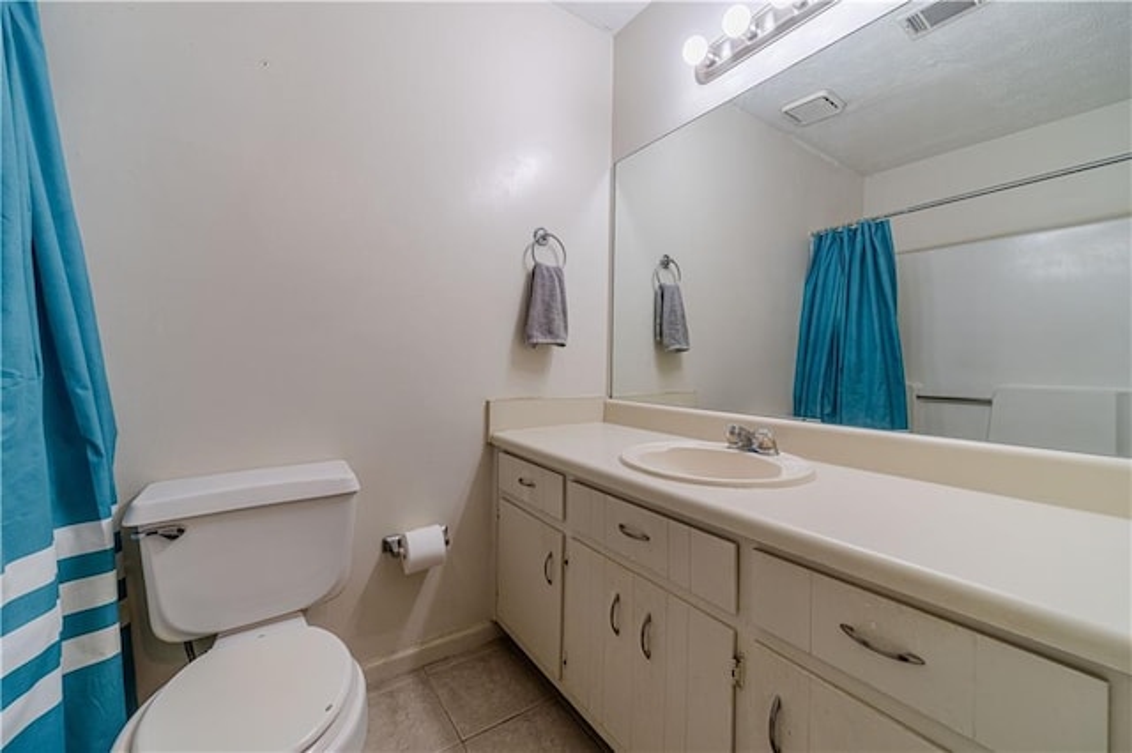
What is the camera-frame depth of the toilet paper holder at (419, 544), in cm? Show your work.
Edge pixels: (382, 551), (449, 535)
Actual size parallel to the image plane ≈ 22.5 cm
Size in pixels = √((449 - 382)² + (551 - 535)²) = 69 px
Focal length ≈ 430 px
Depth = focal length · actual size / size in pixels = 430 · 22.5 / 69 = 140.2 cm
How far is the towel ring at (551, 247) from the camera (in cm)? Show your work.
Edge pixels: (524, 252), (567, 252)
Actual size parallel to the image plane ≈ 16.5 cm
Size in pixels = 567 - 524 = 43 px
Depth = focal length · actual size / size in pixels = 430 · 16.5 / 43 = 165.0 cm
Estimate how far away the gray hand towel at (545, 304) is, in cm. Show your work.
Edge pixels: (547, 263), (545, 345)
Actual size parallel to the image plane ≈ 30.8 cm
Size in pixels = √((547 - 545)² + (345 - 263)²) = 82 px
Depth = focal length · actual size / size in pixels = 430 · 30.8 / 82 = 161.5 cm
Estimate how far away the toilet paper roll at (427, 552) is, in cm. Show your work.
Edge pixels: (425, 526), (425, 570)
Actual size parallel to the image plane ≈ 14.3 cm
Size in pixels = 570 - 526 = 44 px
Depth = focal length · actual size / size in pixels = 430 · 14.3 / 44 = 139.8 cm
